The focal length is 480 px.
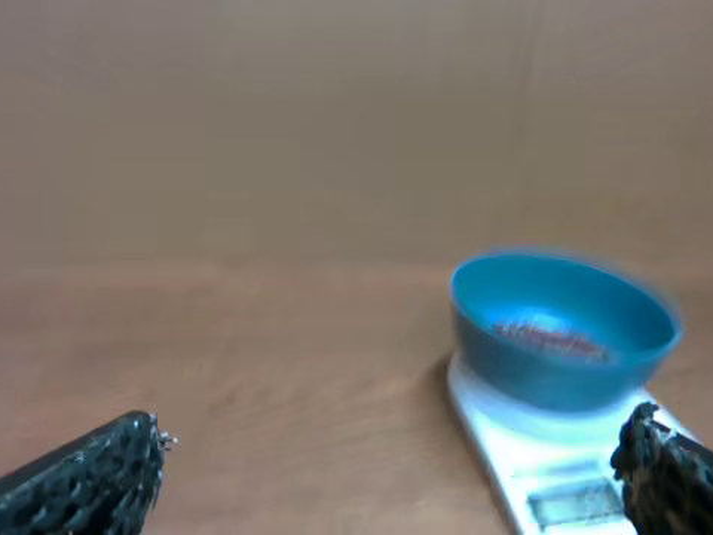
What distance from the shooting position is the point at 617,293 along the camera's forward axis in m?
0.395

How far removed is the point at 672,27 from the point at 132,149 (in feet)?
2.174

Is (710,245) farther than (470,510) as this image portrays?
Yes

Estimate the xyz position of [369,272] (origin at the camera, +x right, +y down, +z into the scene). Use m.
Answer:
(0.017, 0.007, 0.622)

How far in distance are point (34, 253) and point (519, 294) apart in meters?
0.553

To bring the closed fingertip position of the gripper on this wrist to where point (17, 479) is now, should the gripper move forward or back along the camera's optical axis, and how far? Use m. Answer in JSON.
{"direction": "back", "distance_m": 0.025}

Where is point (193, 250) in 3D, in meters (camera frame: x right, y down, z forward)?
(-0.201, -0.021, 0.618)

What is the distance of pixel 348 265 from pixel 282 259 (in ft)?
0.278

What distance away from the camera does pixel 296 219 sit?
616 millimetres

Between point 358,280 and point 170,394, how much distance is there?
0.884 ft

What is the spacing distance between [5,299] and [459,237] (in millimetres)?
524

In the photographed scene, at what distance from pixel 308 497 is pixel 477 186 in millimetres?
445

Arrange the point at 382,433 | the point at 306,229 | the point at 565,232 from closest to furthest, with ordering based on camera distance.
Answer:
the point at 382,433, the point at 306,229, the point at 565,232

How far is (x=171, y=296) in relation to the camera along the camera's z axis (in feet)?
1.796

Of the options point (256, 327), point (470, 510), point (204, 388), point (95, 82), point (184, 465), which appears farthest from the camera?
point (95, 82)

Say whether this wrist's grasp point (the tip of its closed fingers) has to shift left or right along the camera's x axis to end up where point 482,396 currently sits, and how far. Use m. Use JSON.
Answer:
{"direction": "right", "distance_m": 0.085}

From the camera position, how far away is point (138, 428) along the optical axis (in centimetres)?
9.3

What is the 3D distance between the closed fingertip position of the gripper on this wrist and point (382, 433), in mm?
284

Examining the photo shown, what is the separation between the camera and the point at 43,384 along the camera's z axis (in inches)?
15.92

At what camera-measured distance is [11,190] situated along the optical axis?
0.566 m

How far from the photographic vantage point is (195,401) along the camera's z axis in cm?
39.0

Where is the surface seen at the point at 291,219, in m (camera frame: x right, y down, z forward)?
(-0.080, -0.060, 0.615)

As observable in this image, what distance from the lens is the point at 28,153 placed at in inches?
21.72

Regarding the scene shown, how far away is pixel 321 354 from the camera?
0.456m

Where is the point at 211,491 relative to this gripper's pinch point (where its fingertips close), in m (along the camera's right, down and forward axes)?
(-0.099, 0.109, 0.220)

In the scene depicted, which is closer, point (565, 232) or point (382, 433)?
point (382, 433)

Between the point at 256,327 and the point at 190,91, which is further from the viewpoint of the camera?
the point at 190,91
